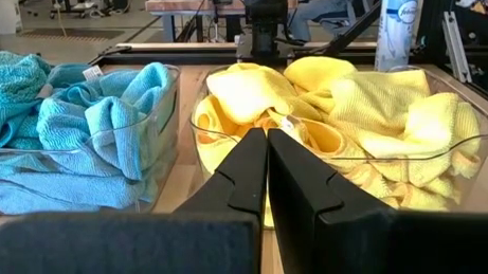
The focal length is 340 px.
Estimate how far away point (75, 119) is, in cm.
29.9
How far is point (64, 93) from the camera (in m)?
0.347
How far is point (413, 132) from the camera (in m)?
0.265
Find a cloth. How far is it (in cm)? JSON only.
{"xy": [391, 131], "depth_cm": 29.1}
